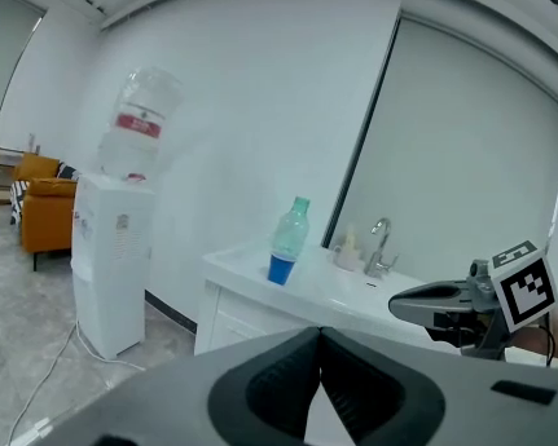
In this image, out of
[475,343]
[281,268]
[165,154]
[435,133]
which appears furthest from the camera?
[165,154]

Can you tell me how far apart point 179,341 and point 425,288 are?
1359mm

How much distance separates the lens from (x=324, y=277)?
0.655 metres

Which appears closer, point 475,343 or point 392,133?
point 475,343

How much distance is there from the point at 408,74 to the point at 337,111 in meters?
0.601

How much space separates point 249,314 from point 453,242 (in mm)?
1074

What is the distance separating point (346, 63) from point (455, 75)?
0.741 m

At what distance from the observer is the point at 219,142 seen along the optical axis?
1.080 meters

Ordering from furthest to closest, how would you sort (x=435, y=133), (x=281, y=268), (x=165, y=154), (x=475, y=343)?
(x=165, y=154)
(x=435, y=133)
(x=281, y=268)
(x=475, y=343)

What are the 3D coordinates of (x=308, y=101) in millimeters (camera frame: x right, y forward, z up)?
(131, 909, 624)

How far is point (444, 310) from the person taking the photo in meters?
0.143

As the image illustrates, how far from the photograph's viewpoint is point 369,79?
0.806 m

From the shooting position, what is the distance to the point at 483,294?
127 millimetres

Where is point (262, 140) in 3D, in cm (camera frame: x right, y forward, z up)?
(-9.6, 99.2, 42.9)

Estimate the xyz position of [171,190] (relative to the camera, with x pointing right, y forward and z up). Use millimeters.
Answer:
(-682, 1202, 205)

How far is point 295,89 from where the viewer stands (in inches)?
36.71

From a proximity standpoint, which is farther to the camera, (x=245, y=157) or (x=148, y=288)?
(x=148, y=288)

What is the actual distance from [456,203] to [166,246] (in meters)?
1.753

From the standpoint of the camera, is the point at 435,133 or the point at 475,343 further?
the point at 435,133

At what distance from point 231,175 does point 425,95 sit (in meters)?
1.213

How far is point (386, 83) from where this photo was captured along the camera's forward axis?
907 millimetres

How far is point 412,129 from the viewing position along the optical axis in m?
0.864

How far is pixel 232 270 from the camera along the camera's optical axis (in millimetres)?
446
